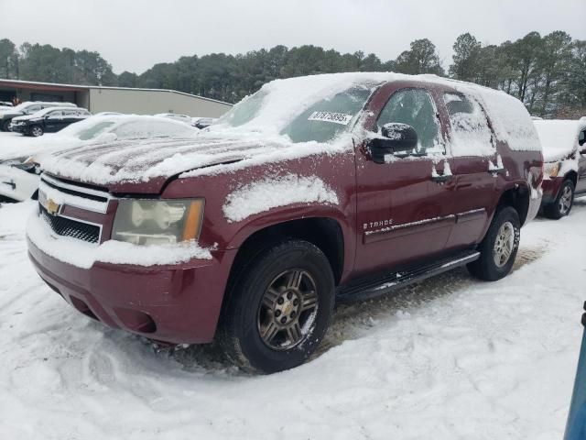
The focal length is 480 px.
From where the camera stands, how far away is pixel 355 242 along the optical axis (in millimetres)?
3143

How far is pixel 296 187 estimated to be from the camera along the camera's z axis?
2.76 metres

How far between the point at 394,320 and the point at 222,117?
7.71 feet

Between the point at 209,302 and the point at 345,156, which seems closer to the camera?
the point at 209,302

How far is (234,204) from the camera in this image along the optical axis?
2.48 metres

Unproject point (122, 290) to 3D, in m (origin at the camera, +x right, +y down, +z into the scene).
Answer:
(-0.84, 0.34, 2.36)

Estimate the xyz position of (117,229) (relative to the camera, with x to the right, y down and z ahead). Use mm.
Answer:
(-882, 48, 2424)

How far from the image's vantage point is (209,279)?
2.43 meters

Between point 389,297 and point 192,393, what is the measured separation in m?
2.18

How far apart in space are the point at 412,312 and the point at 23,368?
9.25 feet

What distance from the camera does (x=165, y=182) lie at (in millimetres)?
2365

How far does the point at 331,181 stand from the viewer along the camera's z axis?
116 inches

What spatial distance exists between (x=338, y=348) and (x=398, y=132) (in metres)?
1.48

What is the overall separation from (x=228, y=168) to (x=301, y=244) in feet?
2.12

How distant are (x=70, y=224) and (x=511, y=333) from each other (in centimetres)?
310

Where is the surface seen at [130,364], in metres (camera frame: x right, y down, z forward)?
(-0.98, 0.87, 2.91)

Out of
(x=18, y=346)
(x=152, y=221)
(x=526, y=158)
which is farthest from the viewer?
(x=526, y=158)

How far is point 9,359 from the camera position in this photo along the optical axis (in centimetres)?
288

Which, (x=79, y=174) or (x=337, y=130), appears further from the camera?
(x=337, y=130)

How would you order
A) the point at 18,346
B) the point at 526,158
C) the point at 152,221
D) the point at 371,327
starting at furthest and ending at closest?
the point at 526,158
the point at 371,327
the point at 18,346
the point at 152,221

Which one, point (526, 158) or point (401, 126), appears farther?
point (526, 158)

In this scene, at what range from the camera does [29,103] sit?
2800cm

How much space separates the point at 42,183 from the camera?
3182 mm
